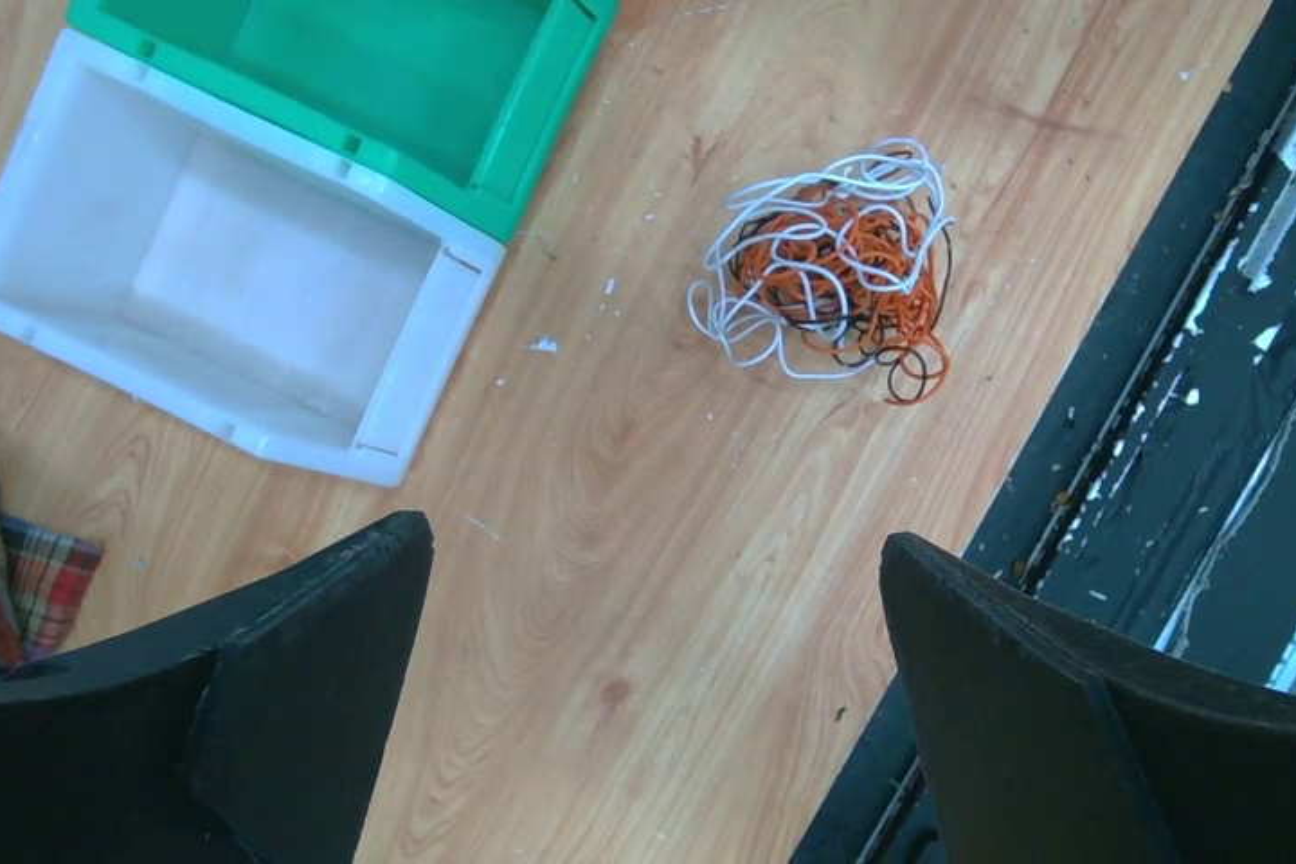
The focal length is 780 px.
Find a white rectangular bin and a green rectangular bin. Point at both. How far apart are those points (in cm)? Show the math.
White rectangular bin: pixel (200, 256), depth ≈ 37.9 cm
Green rectangular bin: pixel (427, 85), depth ≈ 37.3 cm
Offset in the image plane ≈ 13.9 cm
Depth offset = 37.9 - 37.3 = 0.6 cm
Distance = √(offset in the image plane² + depth offset²) = √(13.9² + 0.6²) = 13.9 cm
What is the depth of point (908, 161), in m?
0.313
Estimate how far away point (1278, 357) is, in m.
0.367
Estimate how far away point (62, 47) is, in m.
0.300
